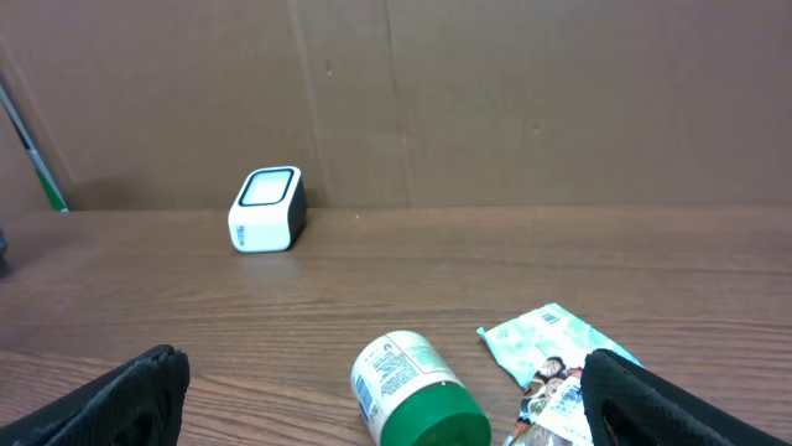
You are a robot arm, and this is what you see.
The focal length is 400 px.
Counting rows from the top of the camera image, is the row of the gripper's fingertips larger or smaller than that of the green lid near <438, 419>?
Smaller
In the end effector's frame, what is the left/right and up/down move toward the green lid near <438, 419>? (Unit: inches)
Right: 1.0 inches / down: 4.6 inches
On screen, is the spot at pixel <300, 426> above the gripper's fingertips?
No
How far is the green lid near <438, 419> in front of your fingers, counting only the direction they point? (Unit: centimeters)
8.2 centimeters
